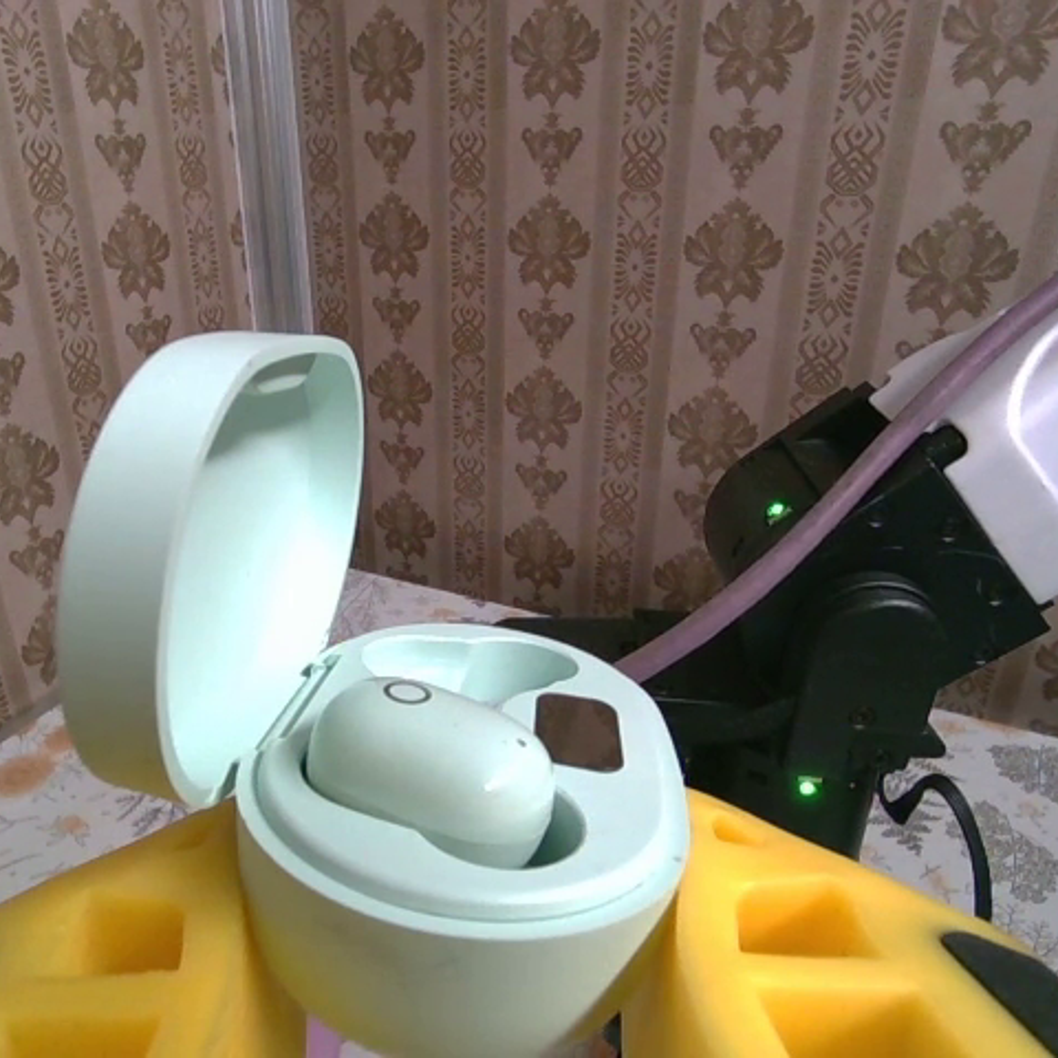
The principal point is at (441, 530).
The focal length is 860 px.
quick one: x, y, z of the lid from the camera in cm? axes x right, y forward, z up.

(-2.4, 9.1, 0.0)

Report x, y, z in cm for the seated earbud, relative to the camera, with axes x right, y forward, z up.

(-0.3, 6.9, -1.8)

